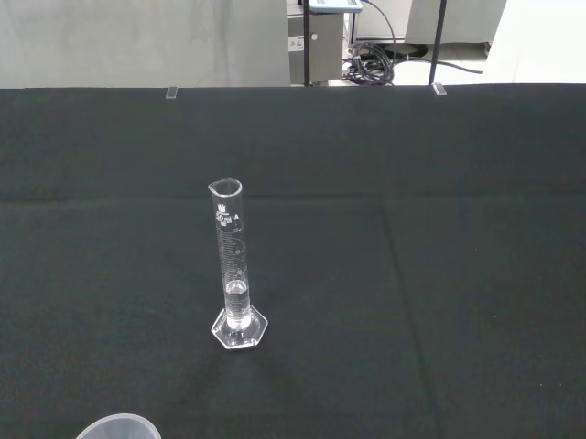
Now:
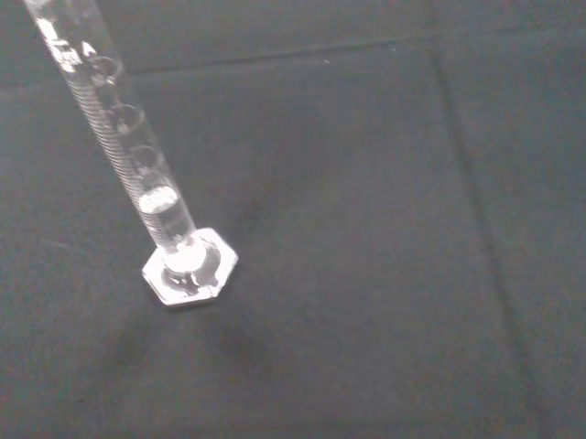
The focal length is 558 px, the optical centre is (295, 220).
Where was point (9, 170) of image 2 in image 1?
[107, 254]
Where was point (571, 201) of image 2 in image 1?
[457, 305]
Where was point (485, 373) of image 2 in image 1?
[408, 395]
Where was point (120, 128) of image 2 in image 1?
[236, 251]
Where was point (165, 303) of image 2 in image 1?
[226, 347]
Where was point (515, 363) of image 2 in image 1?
[424, 391]
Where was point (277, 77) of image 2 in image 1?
[285, 207]
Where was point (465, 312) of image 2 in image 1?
[399, 363]
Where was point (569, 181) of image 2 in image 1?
[457, 293]
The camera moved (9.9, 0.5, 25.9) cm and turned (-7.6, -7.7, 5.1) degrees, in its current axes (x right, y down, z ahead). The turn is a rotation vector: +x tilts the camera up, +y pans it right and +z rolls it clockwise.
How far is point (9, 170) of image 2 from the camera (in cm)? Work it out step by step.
Same point in image 1: (107, 254)
Lens distortion: small
With the camera's turn undone = (107, 254) rotated by (7.6, 7.7, -5.1) degrees = (188, 193)
Parallax in x = 188 - 9 = 179 px
Pixels from centre = 188 - 295 = -107 px
Depth = (focal length * move right - pixels from centre * move ahead) / parallax = (558 * 9.9 - (-107) * 25.9) / 179 = (5524.2 - (-2771.3)) / 179 = 8295.5 / 179 = 46.3 cm
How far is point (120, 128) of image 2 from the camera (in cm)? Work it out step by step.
Same point in image 1: (236, 251)
Lens distortion: small
With the camera's turn undone = (236, 251) rotated by (7.6, 7.7, -5.1) degrees = (311, 179)
Parallax in x = 311 - 120 = 191 px
Pixels from centre = 311 - 295 = 16 px
Depth = (focal length * move right - pixels from centre * move ahead) / parallax = (558 * 9.9 - 16 * 25.9) / 191 = (5524.2 - 414.4) / 191 = 5109.8 / 191 = 26.8 cm
